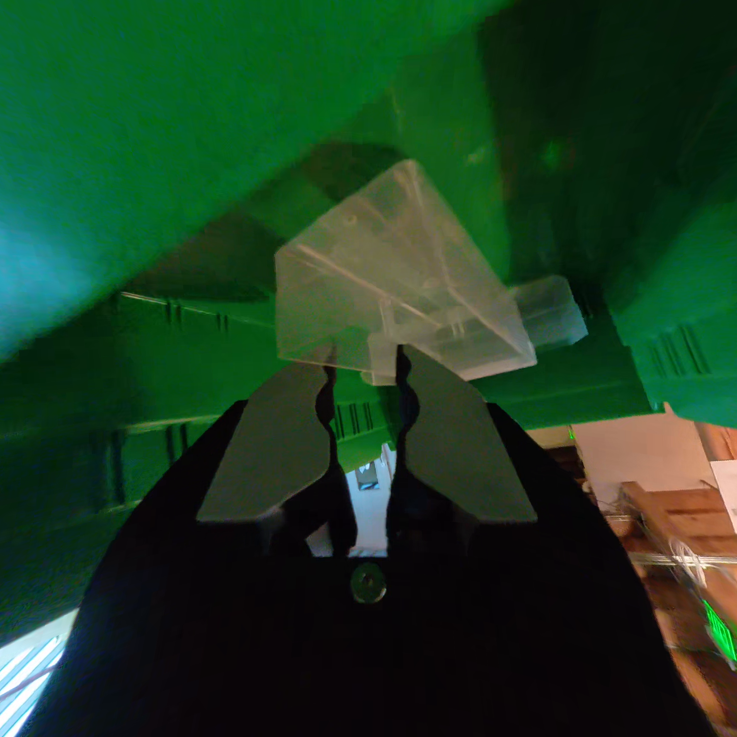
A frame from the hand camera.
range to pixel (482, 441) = 8 centimeters
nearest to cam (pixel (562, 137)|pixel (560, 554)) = pixel (560, 554)
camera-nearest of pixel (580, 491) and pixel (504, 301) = pixel (580, 491)
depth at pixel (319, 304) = 9 centimeters
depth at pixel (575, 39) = 6 centimeters
